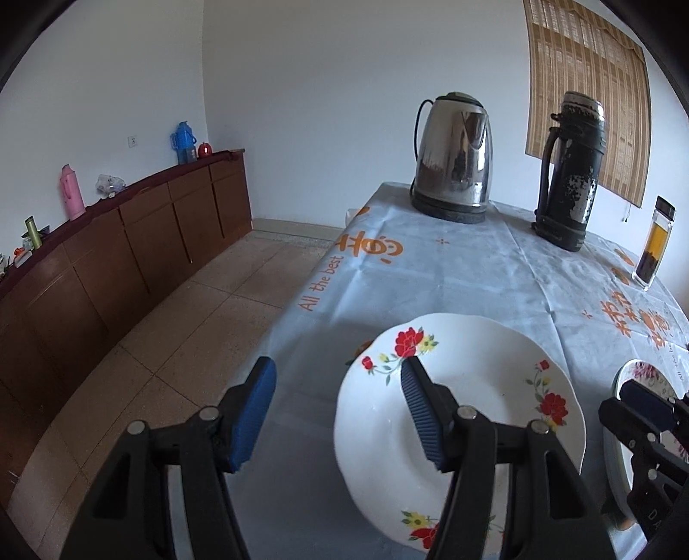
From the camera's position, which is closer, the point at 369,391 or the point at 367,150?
the point at 369,391

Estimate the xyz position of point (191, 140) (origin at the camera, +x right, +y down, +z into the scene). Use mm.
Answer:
(-1190, -1266, 1654)

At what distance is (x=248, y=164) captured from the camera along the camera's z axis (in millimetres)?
1970

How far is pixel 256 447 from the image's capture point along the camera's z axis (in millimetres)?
142

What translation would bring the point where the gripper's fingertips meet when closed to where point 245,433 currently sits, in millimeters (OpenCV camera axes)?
(-31, 12, -54)

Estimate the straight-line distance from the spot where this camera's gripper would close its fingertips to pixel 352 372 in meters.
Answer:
0.03

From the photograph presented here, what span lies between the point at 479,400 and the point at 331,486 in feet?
0.39

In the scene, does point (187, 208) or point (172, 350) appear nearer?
point (172, 350)

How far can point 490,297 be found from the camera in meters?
0.26

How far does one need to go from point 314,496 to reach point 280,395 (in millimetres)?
76

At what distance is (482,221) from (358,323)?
14.83 inches

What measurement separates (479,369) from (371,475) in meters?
0.12

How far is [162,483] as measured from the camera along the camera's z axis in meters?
0.05

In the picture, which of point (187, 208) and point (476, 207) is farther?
point (187, 208)

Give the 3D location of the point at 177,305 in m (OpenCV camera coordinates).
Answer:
(-1.037, 0.068, 1.497)

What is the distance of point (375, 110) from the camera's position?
1.39m

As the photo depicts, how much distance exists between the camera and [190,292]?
1602 millimetres

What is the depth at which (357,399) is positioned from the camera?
14.8 centimetres

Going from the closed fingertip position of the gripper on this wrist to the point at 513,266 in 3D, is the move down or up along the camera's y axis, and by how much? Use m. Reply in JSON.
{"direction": "up", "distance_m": 0.075}

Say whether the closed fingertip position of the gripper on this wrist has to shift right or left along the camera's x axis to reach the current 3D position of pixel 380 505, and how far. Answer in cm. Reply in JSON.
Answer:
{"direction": "right", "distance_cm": 2.1}

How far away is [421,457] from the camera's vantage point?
13.4 cm

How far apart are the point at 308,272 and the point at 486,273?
1533 millimetres

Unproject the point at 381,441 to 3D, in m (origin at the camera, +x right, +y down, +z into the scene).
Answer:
(0.027, 0.087, 0.138)

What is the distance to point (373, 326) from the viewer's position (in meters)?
0.23

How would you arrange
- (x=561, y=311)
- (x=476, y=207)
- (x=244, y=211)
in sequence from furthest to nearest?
(x=244, y=211), (x=476, y=207), (x=561, y=311)

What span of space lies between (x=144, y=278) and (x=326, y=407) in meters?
1.71

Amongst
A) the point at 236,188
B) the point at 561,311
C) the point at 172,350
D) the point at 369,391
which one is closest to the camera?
the point at 369,391
